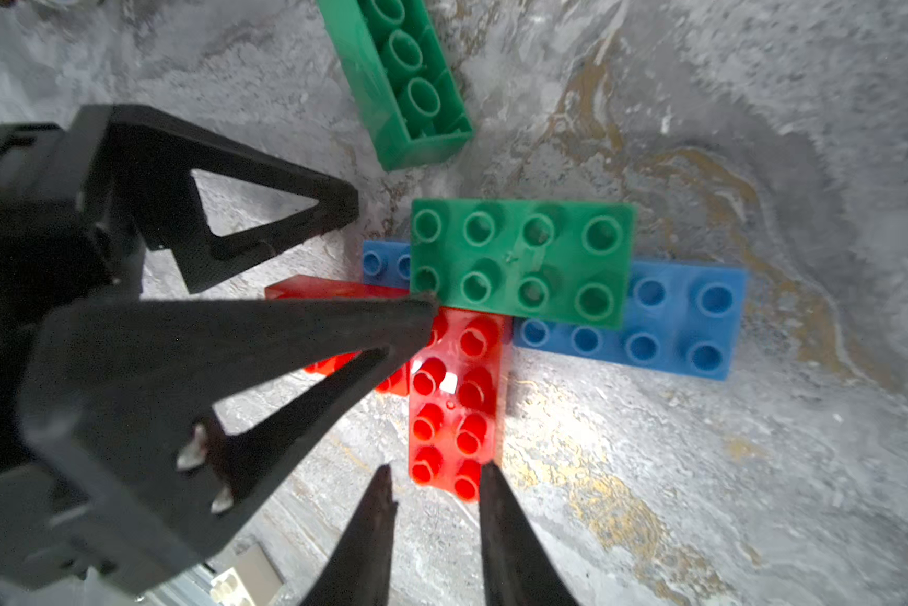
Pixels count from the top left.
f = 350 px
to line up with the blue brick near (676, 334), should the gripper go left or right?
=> Right.
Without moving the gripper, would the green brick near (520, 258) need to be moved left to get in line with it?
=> Yes.
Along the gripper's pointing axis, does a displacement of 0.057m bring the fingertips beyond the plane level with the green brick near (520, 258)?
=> Yes.
